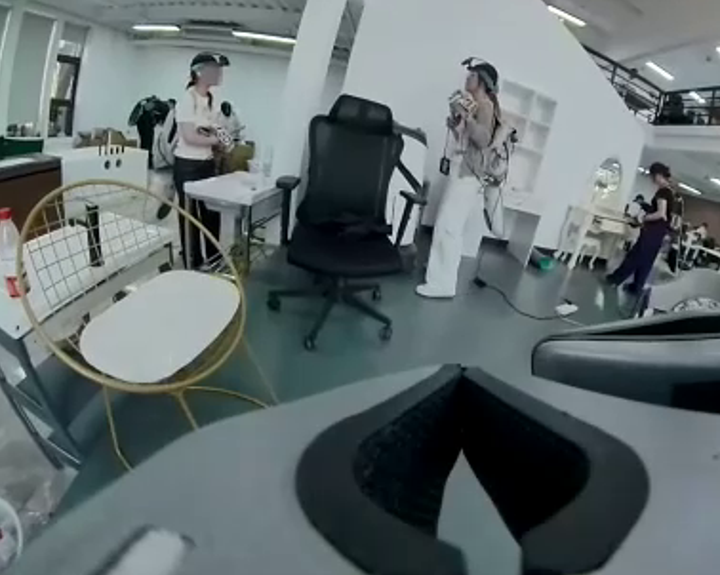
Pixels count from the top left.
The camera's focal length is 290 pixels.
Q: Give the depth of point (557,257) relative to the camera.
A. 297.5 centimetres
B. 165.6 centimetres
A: A
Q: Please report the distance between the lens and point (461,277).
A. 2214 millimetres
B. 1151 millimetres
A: A
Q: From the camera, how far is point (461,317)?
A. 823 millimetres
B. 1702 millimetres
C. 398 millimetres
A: B
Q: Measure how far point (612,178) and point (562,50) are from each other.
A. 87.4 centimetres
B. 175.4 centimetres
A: B
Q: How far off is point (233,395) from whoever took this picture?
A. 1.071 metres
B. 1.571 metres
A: A
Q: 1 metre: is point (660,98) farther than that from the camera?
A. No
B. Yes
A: B
